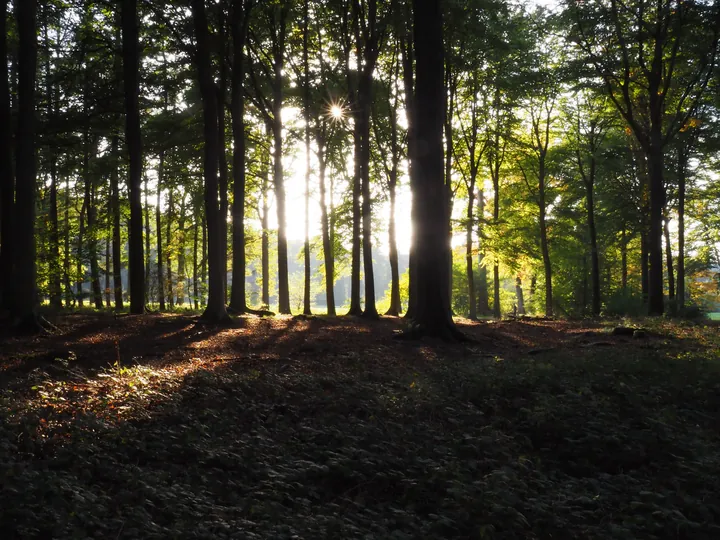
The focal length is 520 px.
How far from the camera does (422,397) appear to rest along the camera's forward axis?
7078mm

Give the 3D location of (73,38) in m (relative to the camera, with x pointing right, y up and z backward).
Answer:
(-9.05, 7.32, -16.42)

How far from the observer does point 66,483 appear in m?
3.86

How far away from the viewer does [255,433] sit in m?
5.61

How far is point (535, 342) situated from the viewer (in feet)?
45.1

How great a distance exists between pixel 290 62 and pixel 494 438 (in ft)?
65.9

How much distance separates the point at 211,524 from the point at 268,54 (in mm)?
21391

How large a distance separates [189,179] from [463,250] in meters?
18.5

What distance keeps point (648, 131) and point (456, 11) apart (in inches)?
442

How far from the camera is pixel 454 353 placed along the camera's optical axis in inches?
440

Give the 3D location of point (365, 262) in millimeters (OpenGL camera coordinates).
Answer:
(207, 282, -19547)

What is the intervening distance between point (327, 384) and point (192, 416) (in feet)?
7.40

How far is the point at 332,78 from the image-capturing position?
22406 mm

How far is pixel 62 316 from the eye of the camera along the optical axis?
56.4 feet

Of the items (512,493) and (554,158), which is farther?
(554,158)

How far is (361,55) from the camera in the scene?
19922 mm

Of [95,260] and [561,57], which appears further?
[561,57]

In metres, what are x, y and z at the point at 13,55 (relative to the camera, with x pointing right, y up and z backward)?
(-13.20, 8.17, -19.80)

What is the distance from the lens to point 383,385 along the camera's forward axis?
25.3 feet

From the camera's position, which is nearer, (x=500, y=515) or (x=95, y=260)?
(x=500, y=515)

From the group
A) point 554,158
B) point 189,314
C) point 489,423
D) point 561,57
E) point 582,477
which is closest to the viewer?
point 582,477

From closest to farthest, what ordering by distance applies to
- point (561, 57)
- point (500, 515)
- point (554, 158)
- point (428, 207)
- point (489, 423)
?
1. point (500, 515)
2. point (489, 423)
3. point (428, 207)
4. point (561, 57)
5. point (554, 158)

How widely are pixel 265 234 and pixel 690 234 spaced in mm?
29711
